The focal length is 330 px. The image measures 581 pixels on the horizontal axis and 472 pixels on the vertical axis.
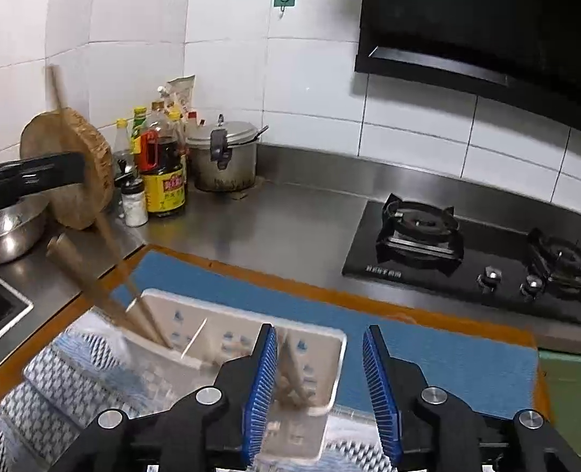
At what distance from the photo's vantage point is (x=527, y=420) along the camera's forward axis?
0.060 metres

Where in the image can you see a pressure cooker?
(224, 155)

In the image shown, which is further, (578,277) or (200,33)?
(200,33)

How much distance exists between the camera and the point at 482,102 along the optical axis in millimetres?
789

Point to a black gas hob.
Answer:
(480, 257)

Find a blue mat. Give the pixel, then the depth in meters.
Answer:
[426,349], 0.405 meters

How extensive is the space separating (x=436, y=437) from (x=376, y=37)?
3.088ft

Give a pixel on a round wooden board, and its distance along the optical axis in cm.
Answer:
(56,135), 62.1 cm

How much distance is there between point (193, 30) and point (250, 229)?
2.567ft

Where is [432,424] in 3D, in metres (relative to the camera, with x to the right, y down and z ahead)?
(0.035, 0.047, 0.068)

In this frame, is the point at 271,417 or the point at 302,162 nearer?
the point at 271,417

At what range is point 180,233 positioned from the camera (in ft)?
2.447

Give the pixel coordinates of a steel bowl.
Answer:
(6, 230)

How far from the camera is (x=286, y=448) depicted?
10.65 inches

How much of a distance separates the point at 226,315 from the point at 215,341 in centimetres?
3.9

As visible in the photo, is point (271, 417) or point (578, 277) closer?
point (271, 417)

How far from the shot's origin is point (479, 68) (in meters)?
0.713

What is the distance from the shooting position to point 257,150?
3.536 feet

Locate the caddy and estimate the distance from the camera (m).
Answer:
[232, 343], 0.298 m

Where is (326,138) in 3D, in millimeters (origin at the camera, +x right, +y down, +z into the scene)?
(110, -306, 1007)

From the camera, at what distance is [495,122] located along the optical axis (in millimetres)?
798

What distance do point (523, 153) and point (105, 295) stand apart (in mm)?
1060

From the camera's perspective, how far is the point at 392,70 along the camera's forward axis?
0.799 m
